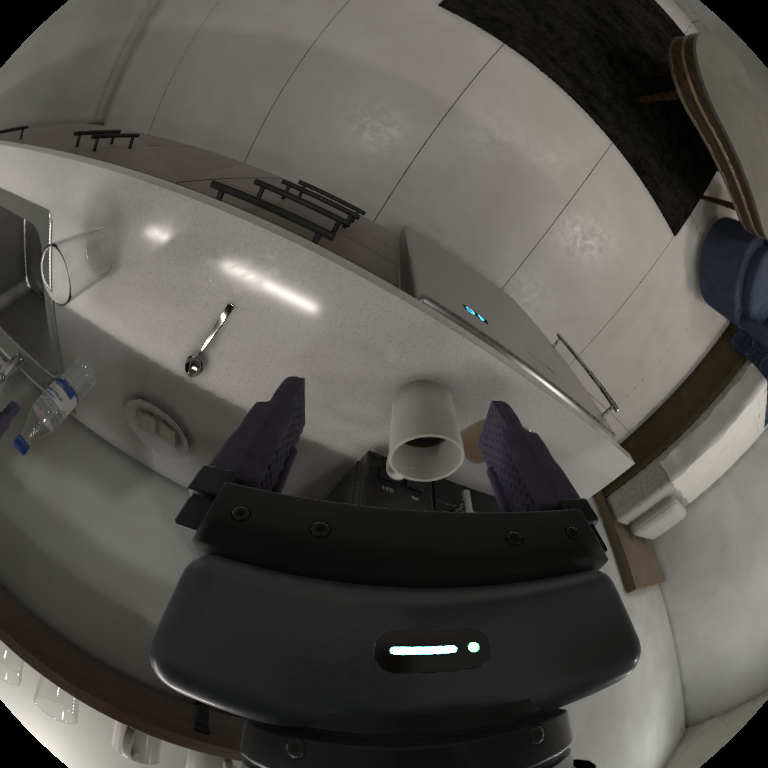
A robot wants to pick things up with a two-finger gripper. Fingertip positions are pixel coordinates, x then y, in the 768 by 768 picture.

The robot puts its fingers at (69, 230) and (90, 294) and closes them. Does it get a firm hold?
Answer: Yes

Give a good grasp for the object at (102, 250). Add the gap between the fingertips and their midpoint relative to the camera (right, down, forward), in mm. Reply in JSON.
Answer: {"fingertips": [[73, 227], [92, 289]], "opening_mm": 84, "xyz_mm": [-351, -145, 198]}

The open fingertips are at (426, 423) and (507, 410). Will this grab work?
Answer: No

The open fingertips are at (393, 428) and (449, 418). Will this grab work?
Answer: No

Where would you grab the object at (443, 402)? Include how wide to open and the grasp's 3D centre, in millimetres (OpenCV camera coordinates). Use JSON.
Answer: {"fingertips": [[385, 442], [465, 435]], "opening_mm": 90, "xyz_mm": [46, 61, 327]}

